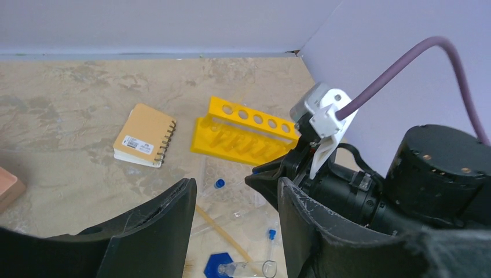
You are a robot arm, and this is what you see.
If the camera pans steadily, which direction, right or left, makes the spiral notebook drop out of view soonest?
[A] right [B] left
A
Pulling the spiral notebook to centre it in the picture: is the trailing edge its left or right side?
[A] right [B] left
B
